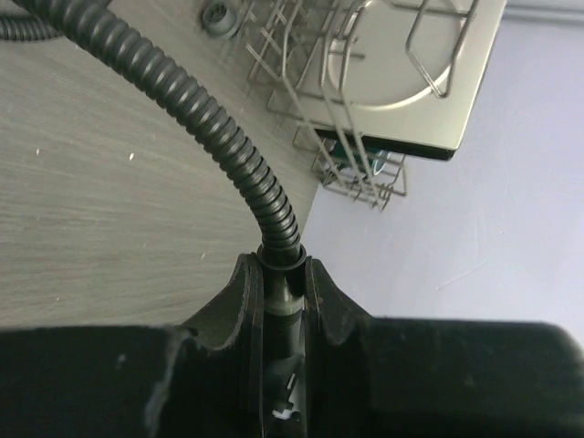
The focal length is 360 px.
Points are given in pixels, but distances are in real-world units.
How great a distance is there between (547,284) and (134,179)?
0.73 metres

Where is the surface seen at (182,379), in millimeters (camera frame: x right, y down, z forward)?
(-12, 18, 39)

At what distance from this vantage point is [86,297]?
0.32 meters

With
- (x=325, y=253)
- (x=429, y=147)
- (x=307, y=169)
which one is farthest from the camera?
(x=325, y=253)

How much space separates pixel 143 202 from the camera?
0.35 meters

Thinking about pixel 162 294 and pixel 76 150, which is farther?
pixel 162 294

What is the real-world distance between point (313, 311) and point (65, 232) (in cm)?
26.7

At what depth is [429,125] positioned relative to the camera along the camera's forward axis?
38.3 cm

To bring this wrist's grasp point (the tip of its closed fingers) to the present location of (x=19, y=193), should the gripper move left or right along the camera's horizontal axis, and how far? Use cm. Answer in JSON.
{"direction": "left", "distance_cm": 18.3}

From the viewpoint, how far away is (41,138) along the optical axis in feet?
0.80

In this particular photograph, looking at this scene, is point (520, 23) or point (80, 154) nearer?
point (80, 154)

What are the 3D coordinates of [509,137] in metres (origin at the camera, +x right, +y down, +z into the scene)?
(0.431, -0.166, 0.706)

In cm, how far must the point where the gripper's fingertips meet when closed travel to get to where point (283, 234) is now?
2.6

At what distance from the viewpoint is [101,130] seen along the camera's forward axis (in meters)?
0.28

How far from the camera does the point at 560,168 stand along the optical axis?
673mm

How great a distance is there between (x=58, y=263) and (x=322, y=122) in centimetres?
29.6

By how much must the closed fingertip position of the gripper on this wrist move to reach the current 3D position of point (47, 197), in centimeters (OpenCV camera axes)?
(-17.6, -3.5, 11.0)

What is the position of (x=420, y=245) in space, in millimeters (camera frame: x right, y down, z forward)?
(265, 52, 746)

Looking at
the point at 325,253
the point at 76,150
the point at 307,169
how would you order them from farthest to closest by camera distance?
the point at 325,253 → the point at 307,169 → the point at 76,150

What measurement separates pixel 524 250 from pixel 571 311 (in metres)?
0.13

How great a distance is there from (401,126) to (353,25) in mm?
145

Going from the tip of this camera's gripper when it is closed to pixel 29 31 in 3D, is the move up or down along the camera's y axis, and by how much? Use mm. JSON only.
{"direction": "up", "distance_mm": 130}

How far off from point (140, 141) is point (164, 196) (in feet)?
0.22

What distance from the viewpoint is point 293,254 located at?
13.3 centimetres

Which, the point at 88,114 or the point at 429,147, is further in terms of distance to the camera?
the point at 429,147

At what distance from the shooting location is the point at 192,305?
0.48 metres

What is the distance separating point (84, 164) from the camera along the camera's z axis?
278 millimetres
